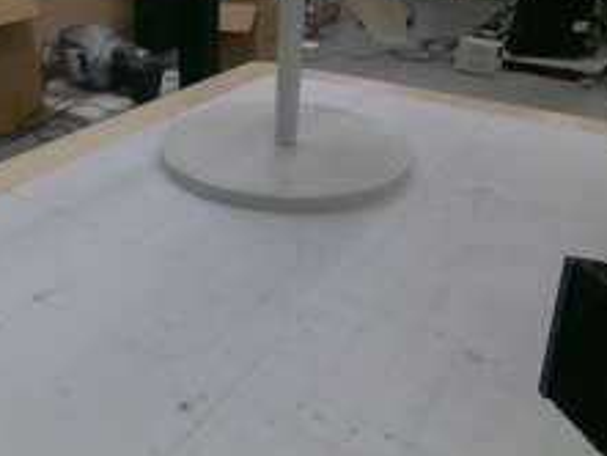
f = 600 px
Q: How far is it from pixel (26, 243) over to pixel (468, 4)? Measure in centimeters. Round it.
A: around 497 cm
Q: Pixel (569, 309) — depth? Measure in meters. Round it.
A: around 0.10 m
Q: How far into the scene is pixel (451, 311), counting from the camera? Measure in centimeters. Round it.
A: around 35 cm
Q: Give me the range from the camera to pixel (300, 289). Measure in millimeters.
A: around 349 mm
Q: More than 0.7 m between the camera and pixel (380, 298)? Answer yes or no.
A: no
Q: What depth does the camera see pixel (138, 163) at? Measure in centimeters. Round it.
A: around 49 cm
